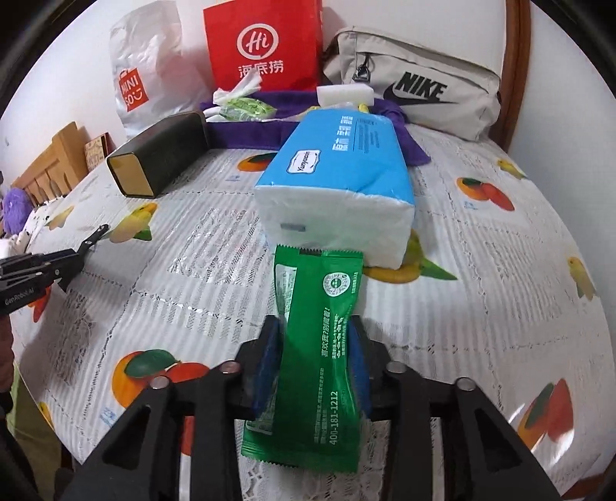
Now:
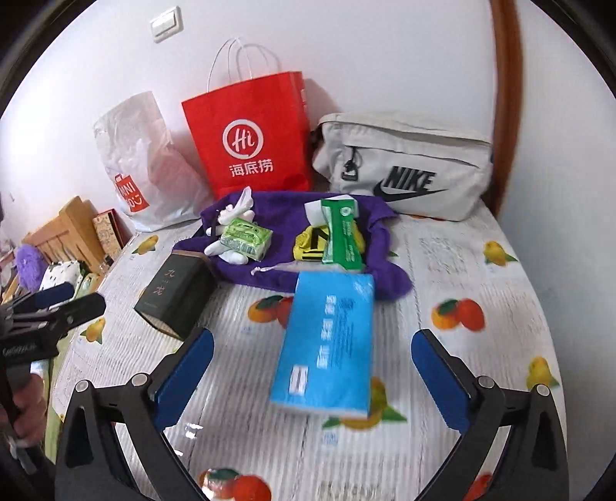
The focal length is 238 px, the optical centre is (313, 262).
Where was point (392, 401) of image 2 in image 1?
[430, 254]
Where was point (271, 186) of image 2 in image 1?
[279, 86]
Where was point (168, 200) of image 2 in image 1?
[170, 94]
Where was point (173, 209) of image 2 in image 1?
[173, 106]
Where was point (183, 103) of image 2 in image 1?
[205, 10]
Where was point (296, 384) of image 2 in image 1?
[300, 164]
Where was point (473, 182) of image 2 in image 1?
[483, 103]
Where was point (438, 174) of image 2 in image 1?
[449, 87]
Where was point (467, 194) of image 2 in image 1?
[477, 114]
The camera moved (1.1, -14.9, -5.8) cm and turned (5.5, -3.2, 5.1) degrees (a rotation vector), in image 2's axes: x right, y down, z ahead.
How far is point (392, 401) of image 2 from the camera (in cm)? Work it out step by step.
Match in image 1: (430, 254)
Lens distortion: too large to triangulate
Depth by eye ≈ 21.2 cm
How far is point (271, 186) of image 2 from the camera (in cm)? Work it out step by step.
Match in image 1: (279, 86)
Lens distortion: too large to triangulate
Depth by eye ≈ 47.9 cm
